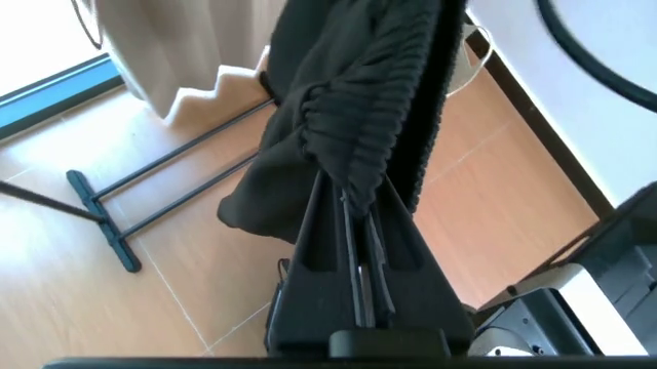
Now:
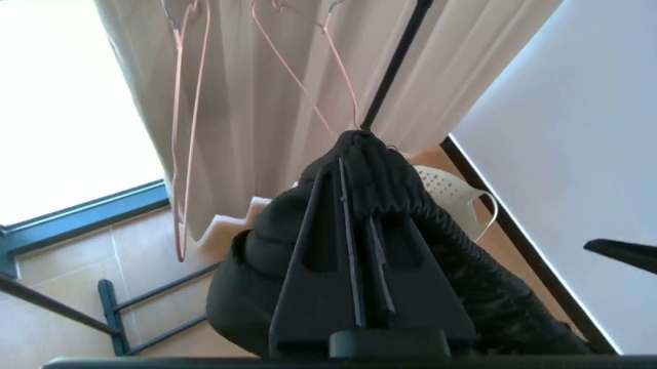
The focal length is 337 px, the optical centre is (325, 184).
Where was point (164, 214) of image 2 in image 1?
[121, 95]
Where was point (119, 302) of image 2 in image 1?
[96, 191]
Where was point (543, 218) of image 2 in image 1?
[538, 57]
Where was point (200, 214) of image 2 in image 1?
[162, 89]
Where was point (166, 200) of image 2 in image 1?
[119, 77]
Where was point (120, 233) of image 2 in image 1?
[75, 120]
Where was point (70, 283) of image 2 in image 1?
[35, 178]
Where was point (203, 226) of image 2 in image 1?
[168, 102]
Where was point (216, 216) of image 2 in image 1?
[180, 90]
